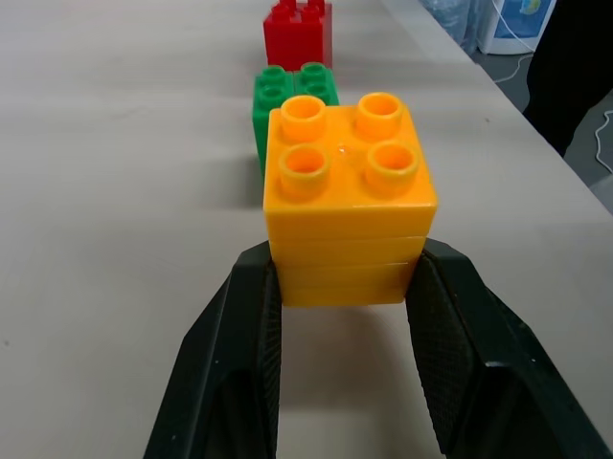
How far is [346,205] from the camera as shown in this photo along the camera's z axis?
73 mm

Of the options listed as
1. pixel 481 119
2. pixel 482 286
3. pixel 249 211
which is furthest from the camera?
pixel 481 119

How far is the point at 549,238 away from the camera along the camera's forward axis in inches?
5.27

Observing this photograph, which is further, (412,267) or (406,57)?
(406,57)

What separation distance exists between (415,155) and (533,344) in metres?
0.040

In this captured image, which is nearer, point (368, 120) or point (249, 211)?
point (368, 120)

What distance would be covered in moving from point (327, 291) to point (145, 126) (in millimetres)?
149

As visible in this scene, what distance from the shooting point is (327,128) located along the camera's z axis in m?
0.086

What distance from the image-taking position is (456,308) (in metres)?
0.067

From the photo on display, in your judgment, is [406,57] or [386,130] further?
[406,57]

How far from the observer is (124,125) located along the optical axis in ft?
0.631

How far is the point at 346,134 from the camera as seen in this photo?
0.278 ft

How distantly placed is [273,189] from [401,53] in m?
0.210

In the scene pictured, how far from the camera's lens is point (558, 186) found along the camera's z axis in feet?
0.504

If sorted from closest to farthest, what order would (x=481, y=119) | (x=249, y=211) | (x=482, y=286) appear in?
(x=482, y=286) → (x=249, y=211) → (x=481, y=119)

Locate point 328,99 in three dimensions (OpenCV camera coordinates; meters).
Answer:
(0.008, -0.053, 0.151)

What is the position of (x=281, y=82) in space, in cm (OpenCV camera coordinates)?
(-1.1, -5.8, 14.6)

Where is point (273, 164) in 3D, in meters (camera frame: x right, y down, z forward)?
(-0.007, -0.014, 0.080)

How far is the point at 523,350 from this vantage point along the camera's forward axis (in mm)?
61

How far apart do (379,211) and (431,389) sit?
1.56 inches

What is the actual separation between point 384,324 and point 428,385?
0.022 meters

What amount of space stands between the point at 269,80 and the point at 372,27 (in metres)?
0.172

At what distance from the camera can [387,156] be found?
0.078 metres
